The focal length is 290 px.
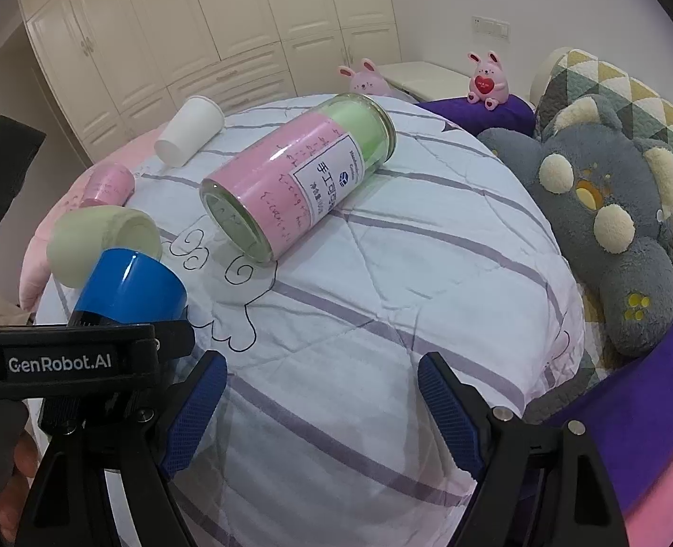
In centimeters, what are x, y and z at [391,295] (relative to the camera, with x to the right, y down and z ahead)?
(2.8, 1.1, 14.7)

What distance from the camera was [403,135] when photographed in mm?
255

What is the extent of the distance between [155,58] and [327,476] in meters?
2.093

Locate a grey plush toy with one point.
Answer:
[610, 220]

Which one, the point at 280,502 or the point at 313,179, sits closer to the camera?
the point at 280,502

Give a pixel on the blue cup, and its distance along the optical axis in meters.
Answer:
(130, 289), 0.117 meters

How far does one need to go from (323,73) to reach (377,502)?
205.8 cm

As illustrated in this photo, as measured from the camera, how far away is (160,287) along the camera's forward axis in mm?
132

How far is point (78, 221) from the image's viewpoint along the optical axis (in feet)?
0.529

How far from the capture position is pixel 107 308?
0.347ft

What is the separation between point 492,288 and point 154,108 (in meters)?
2.101

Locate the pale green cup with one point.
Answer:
(104, 244)

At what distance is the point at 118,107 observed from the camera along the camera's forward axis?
129.0 centimetres

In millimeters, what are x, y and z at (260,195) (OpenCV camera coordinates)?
(-38, -40, 141)

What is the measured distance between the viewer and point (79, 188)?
0.907 metres

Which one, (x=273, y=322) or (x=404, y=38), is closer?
(x=273, y=322)

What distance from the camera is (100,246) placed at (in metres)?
0.153

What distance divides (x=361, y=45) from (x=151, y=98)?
1.412 metres

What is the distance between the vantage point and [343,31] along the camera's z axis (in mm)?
1389

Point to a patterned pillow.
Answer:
(610, 82)

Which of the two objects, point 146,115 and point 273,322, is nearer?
point 273,322
